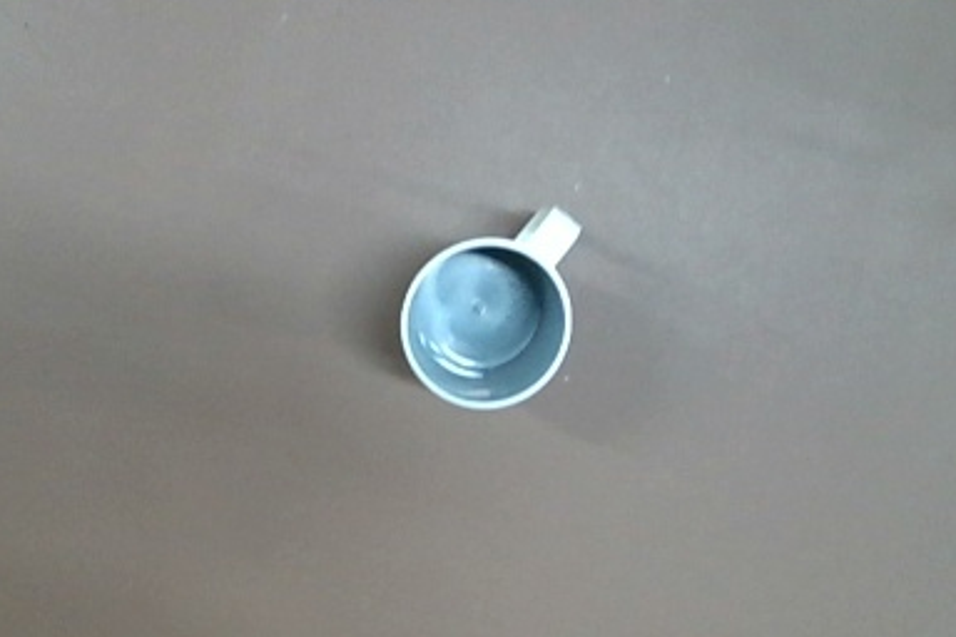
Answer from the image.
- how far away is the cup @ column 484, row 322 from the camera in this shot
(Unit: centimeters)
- 55.4 centimeters
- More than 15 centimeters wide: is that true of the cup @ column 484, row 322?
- no
